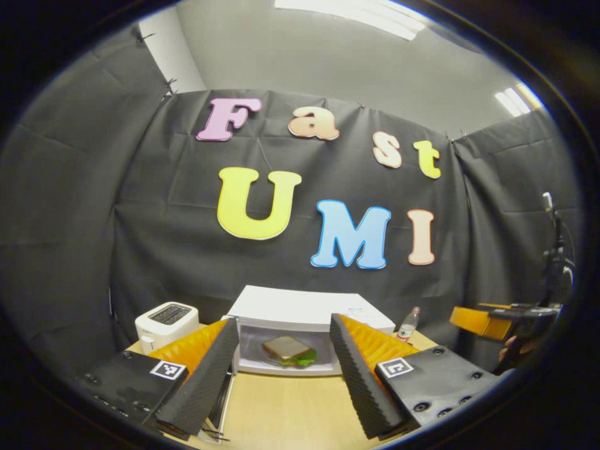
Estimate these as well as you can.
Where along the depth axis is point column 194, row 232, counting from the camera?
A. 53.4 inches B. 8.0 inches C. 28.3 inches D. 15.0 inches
C
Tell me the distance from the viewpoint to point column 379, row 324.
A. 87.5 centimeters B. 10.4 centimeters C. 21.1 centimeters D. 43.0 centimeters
D
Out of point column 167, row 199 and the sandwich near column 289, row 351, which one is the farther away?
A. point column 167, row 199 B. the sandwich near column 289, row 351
A
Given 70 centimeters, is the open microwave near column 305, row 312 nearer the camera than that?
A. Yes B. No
A
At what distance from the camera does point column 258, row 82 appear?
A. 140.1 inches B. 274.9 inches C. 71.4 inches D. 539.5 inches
C
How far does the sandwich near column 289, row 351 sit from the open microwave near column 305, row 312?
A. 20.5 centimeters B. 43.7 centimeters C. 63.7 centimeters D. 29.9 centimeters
A
